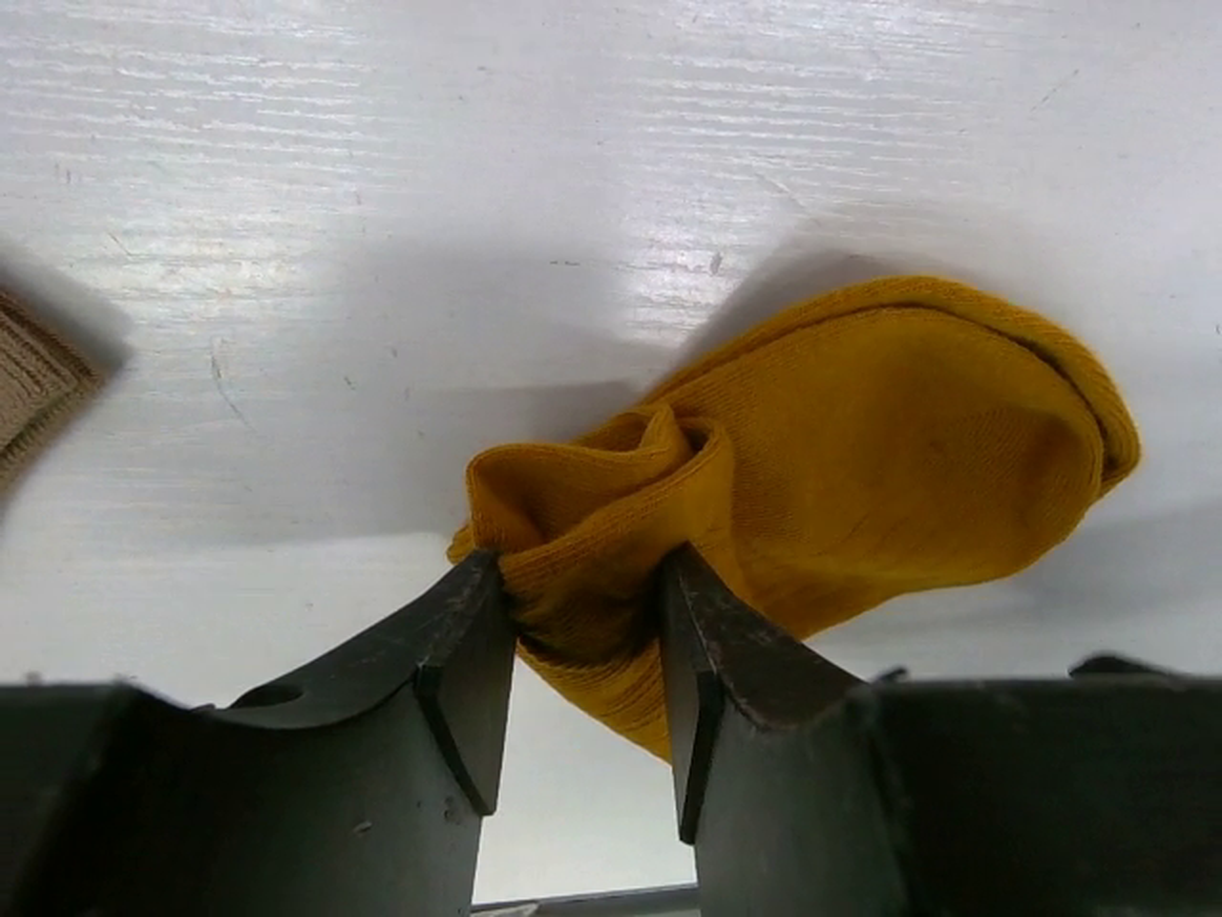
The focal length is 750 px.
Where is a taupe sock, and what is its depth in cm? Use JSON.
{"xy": [48, 381], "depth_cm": 11.5}
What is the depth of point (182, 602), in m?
0.16
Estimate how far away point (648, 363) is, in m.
0.14
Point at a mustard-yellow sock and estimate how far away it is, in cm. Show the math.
Position in the image: (905, 434)
Opposite edges: (520, 632), (1076, 340)
Apparent span = √((1076 - 520)² + (632 - 340)²) = 628 px
Real span ≈ 11.1 cm
Depth = focal length × real span / apparent span = 750 × 11.1 / 628 = 13.3 cm
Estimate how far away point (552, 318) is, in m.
0.14
